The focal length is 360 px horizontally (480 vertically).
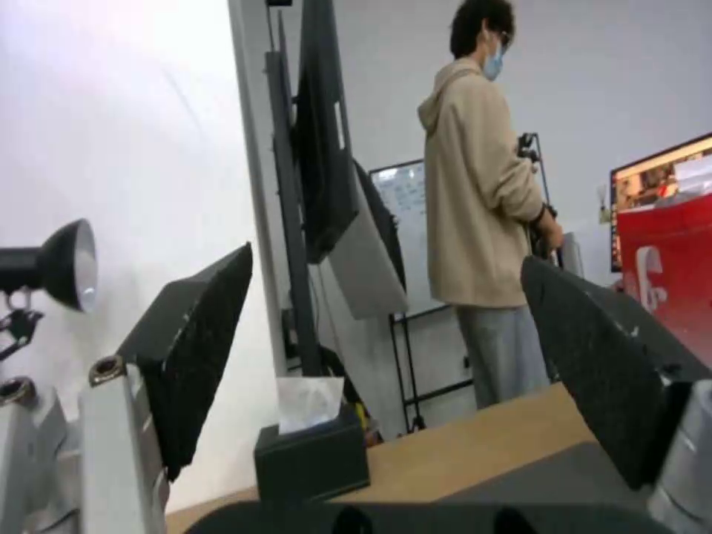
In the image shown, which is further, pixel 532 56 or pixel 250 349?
pixel 532 56

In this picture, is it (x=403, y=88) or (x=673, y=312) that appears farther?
(x=403, y=88)

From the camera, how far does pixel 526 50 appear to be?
11.173 ft

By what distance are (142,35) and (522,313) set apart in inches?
49.00

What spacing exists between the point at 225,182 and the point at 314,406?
1.390 feet

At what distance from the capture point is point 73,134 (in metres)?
0.768

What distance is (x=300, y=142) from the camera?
1.090 meters

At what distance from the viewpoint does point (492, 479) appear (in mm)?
573

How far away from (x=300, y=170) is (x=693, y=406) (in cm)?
104.9

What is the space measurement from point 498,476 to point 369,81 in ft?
9.801

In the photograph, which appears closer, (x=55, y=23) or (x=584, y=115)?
(x=55, y=23)

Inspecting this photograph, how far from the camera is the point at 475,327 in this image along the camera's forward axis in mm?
1325

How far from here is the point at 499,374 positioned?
1.256 meters

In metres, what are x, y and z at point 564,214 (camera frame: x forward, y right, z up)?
(3.372, 1.962, 0.362)

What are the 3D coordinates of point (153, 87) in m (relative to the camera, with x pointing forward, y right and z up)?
(0.800, -0.454, 0.299)

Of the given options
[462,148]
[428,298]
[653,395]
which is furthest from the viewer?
[428,298]

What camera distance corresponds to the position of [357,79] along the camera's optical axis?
3.160 meters

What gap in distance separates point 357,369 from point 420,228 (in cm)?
103.1

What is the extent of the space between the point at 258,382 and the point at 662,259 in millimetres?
718

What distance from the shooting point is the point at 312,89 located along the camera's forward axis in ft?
3.050

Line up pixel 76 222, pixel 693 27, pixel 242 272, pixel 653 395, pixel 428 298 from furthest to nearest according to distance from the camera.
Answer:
pixel 693 27 > pixel 428 298 > pixel 76 222 > pixel 242 272 > pixel 653 395

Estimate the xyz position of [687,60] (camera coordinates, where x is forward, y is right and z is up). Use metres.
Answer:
(3.603, 3.327, 1.547)

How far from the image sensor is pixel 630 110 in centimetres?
350.2
